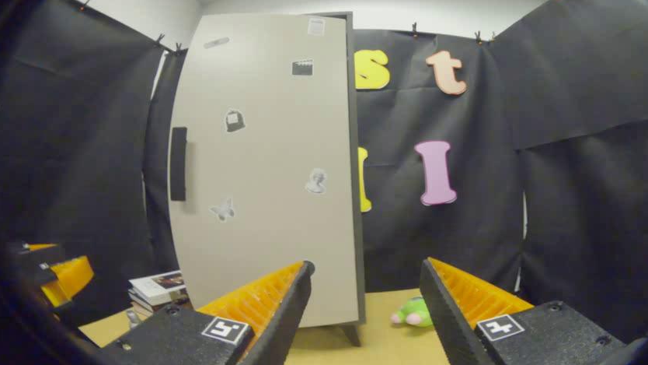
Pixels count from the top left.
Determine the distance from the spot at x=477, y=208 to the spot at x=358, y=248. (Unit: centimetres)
roughly 70.5 centimetres
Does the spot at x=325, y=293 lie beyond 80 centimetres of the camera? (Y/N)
N
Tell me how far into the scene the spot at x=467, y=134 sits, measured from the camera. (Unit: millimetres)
roughly 896 millimetres
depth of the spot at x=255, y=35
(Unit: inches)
roughly 16.8 inches
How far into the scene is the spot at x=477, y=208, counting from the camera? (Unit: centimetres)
roughly 87.5 centimetres
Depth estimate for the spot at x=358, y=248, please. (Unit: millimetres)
roughly 443 millimetres
